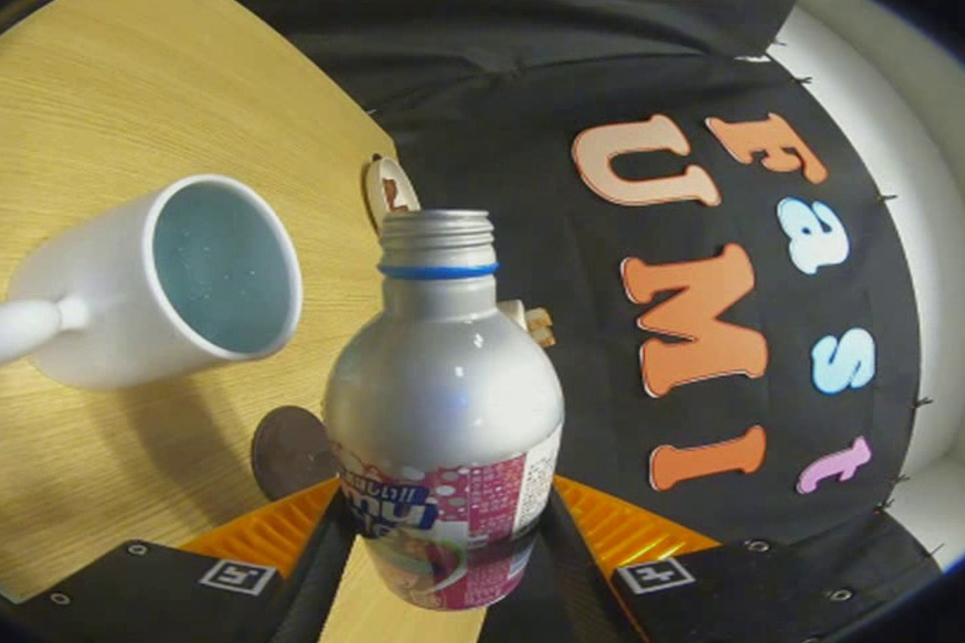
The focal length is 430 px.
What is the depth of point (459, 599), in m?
0.122
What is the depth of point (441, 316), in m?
0.104
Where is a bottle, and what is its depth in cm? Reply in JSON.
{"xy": [445, 387], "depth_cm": 9.7}
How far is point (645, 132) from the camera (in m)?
0.722
